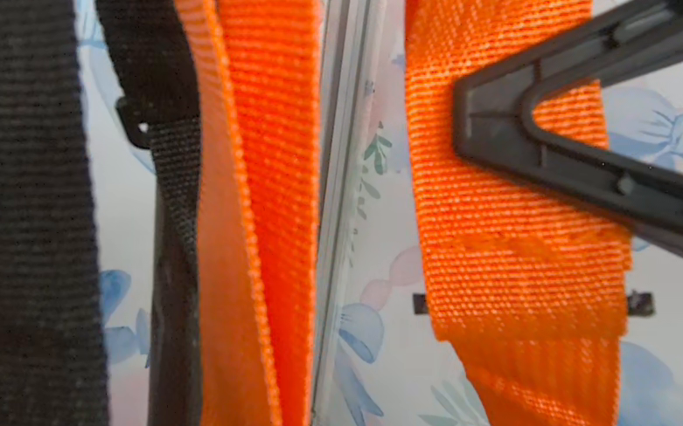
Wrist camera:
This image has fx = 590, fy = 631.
Prompt: The surface at <301, 256> and the surface at <416, 131>: which is further from the camera?
Response: the surface at <416, 131>

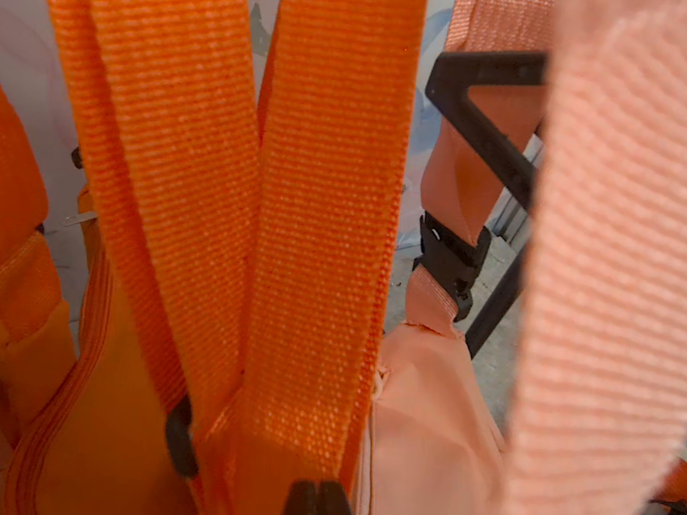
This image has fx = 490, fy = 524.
Prompt: The surface at <180, 28> and the surface at <462, 20>: which is further from the camera?
Response: the surface at <462, 20>

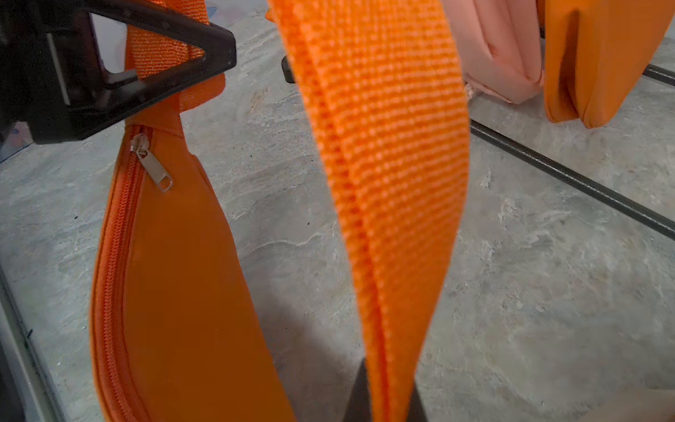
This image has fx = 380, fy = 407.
Prompt: The surface at <483, 358> and the surface at <549, 207>: which is further from the camera?
Response: the surface at <549, 207>

